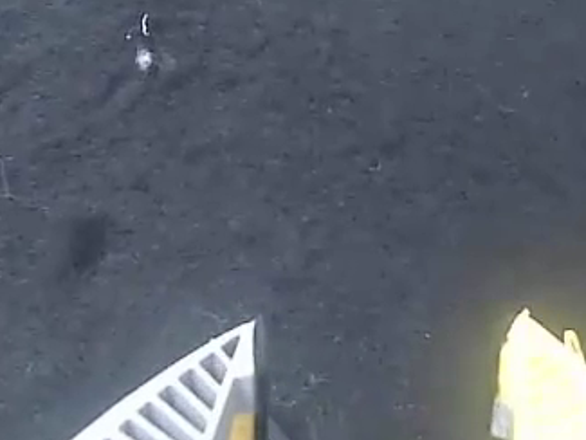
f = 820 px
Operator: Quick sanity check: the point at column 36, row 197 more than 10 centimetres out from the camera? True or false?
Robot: true
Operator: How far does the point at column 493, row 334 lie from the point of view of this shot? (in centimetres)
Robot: 21.9 centimetres
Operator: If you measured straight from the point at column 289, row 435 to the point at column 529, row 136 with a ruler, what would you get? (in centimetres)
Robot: 12.6 centimetres
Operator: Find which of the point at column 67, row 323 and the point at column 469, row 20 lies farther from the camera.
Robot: the point at column 469, row 20
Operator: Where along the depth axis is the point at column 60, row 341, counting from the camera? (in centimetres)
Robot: 20.1 centimetres
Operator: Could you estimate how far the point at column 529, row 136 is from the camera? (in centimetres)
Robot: 25.8 centimetres
